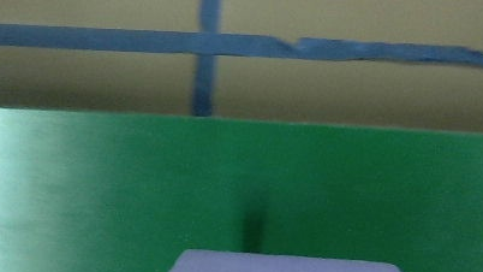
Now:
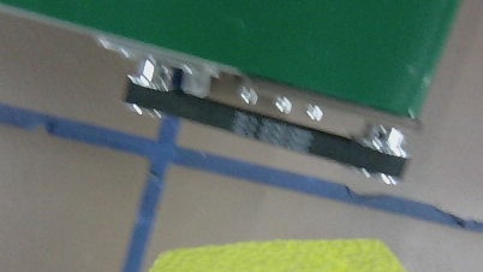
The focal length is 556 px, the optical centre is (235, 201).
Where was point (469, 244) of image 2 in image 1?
out of view
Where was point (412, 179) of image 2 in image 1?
out of view
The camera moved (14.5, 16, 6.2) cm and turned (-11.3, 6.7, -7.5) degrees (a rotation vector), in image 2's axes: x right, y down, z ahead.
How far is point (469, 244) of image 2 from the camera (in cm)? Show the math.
In image 1: out of view, so can't triangulate
Depth by eye ≈ 33.6 cm
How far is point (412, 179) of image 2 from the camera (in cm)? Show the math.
In image 1: out of view, so can't triangulate
Depth by eye ≈ 31.6 cm
